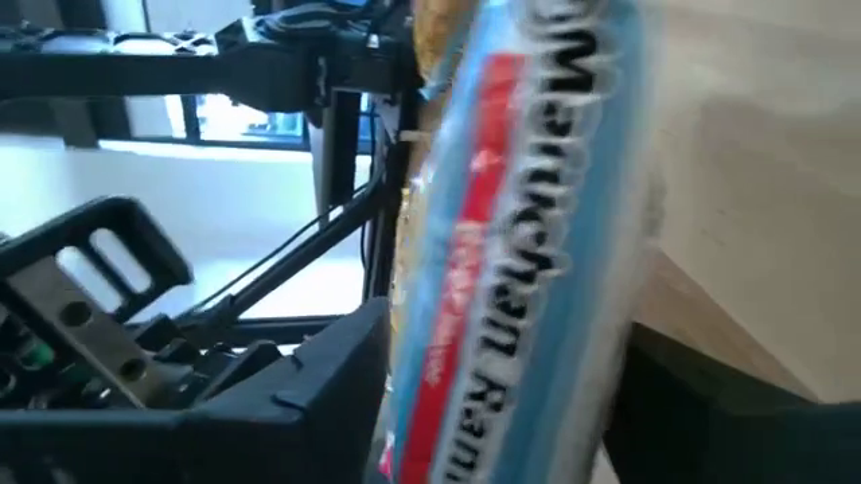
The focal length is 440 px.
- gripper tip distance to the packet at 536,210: 0.05 meters
